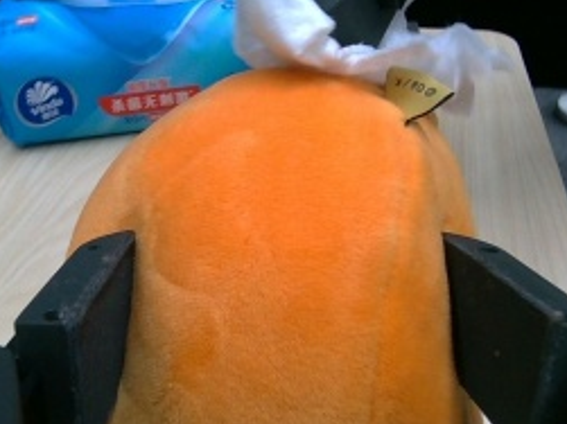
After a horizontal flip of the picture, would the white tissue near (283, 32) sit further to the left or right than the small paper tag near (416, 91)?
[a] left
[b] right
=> b
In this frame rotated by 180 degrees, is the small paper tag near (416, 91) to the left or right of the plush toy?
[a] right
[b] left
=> b
